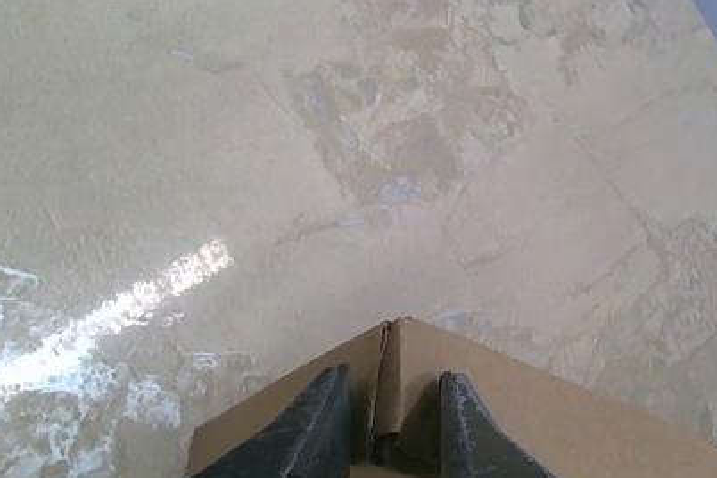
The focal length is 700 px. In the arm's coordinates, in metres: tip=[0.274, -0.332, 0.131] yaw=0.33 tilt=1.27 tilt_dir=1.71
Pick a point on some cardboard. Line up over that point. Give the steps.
Cardboard: at (641, 468)
Going straight down, the gripper lands at: (393, 388)
Gap right in the image ≈ 0.069 m
Gap up in the image ≈ -0.014 m
Image right, in the arm's axes = (cos(yaw), sin(yaw)) = (cos(0.33), sin(0.33)) = (0.946, 0.324)
Image up, in the arm's axes = (-sin(yaw), cos(yaw)) = (-0.324, 0.946)
Move = gap right × image right + gap up × image up = 0.069 × (0.946, 0.324) + (-0.014) × (-0.324, 0.946) = (0.070, 0.009) m
Goal = tip + move = (0.274, -0.332) + (0.070, 0.009) = (0.344, -0.323) m
Length of the move = √(0.070² + 0.009²) = 0.071 m
Lined up to begin with (within 0.02 m)? 0.071 ≥ 0.02, so no
